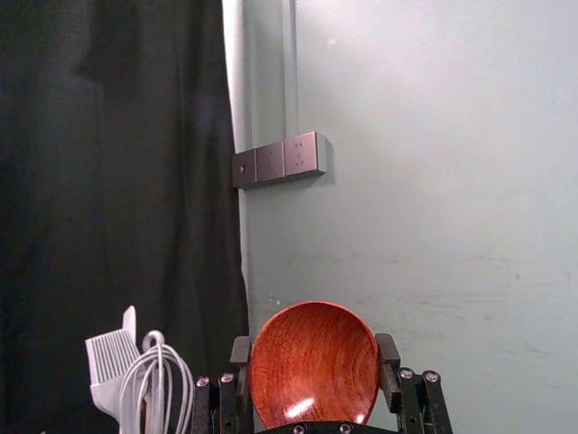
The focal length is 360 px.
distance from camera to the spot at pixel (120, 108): 31.3in
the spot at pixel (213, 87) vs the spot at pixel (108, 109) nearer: the spot at pixel (108, 109)
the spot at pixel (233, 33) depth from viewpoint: 37.6in
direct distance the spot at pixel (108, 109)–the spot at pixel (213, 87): 10.6in
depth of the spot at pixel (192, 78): 35.4in
